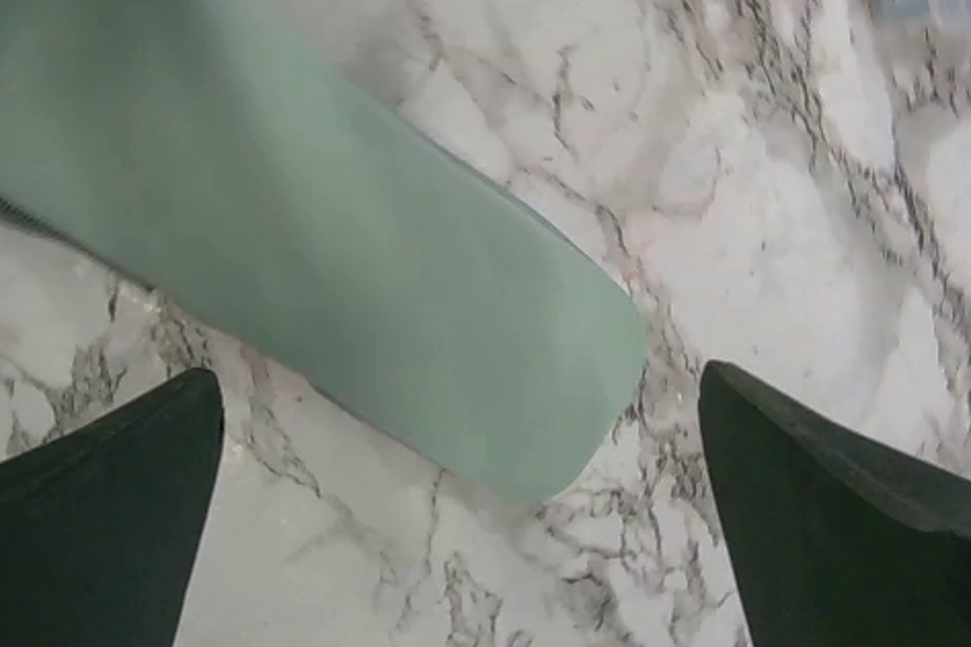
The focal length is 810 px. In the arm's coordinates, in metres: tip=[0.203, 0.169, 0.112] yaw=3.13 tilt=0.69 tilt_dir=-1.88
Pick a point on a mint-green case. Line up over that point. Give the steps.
Mint-green case: pixel (128, 97)
Spot straight below the gripper: (416, 312)
Gap right in the picture ~ -0.060 m
Gap up in the picture ~ 0.052 m
Picture right, in the arm's axes = (cos(yaw), sin(yaw)) = (cos(3.13), sin(3.13)) = (-1.000, 0.012)
Picture up, in the arm's axes = (-sin(yaw), cos(yaw)) = (-0.012, -1.000)
Move = gap right * picture right + gap up * picture up = -0.060 * (-1.000, 0.012) + 0.052 * (-0.012, -1.000) = (0.059, -0.053) m
New position = tip + move = (0.203, 0.169) + (0.059, -0.053) = (0.262, 0.116) m
Length of the move = sqrt(0.059**2 + (-0.053)**2) = 0.079 m
Lined up already (within 0.02 m)? 0.079 >= 0.02, so no
